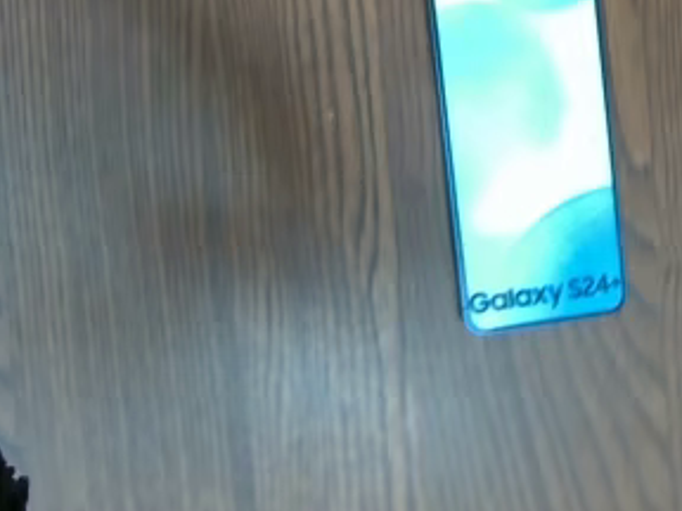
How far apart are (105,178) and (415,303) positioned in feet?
0.458

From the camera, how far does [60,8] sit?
1.011 feet

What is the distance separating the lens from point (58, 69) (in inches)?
12.23

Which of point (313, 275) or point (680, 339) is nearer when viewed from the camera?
point (313, 275)

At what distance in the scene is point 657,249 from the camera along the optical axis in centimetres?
34.9

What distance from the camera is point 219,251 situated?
0.325 meters

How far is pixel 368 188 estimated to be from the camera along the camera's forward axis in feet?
1.080

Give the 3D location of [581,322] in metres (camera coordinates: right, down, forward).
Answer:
(0.110, 0.031, 0.347)

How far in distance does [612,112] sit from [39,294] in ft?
0.846

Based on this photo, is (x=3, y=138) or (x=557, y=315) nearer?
(x=3, y=138)

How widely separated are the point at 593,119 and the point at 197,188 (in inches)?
6.80

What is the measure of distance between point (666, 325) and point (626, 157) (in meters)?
0.081

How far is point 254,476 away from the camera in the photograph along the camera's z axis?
0.336 metres

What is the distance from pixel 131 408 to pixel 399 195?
5.62 inches

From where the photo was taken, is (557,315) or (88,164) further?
(557,315)

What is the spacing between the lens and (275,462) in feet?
1.102

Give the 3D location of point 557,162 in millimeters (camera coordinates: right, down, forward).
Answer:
(95, -41, 329)

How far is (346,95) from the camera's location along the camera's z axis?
0.325 m

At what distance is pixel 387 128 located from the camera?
1.076 feet

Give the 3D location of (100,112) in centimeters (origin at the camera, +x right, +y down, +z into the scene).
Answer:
(-9.6, -5.8, 31.4)

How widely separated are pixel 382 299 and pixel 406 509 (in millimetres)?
95
